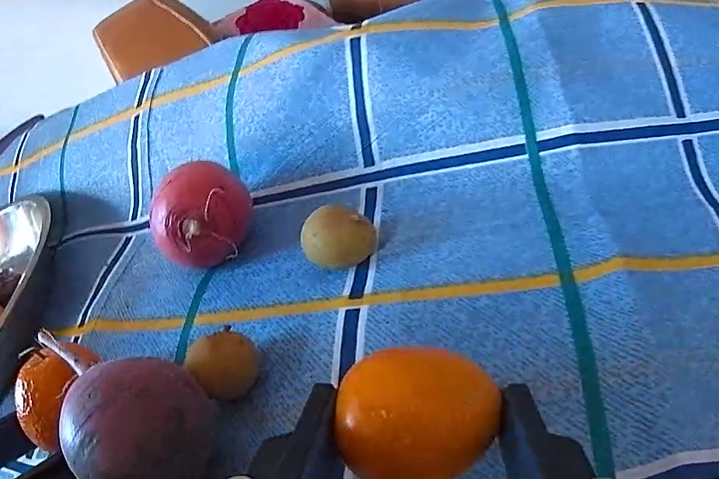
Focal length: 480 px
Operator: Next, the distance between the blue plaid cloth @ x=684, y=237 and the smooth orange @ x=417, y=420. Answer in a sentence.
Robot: The smooth orange @ x=417, y=420 lies at a distance from the blue plaid cloth of about 13.6 cm.
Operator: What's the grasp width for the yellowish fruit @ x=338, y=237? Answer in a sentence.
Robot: To fit around the yellowish fruit @ x=338, y=237, the fingers should spread 3.2 cm.
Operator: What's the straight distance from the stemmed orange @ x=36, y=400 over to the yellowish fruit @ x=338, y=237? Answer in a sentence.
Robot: The stemmed orange @ x=36, y=400 and the yellowish fruit @ x=338, y=237 sit about 13.8 cm from each other.
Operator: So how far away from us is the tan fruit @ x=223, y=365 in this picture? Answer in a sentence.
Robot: In this image, the depth of the tan fruit @ x=223, y=365 is roughly 15.0 cm.
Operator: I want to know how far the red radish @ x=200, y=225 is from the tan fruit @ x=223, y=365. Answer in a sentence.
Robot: The Euclidean distance from the red radish to the tan fruit @ x=223, y=365 measures 7.0 cm.
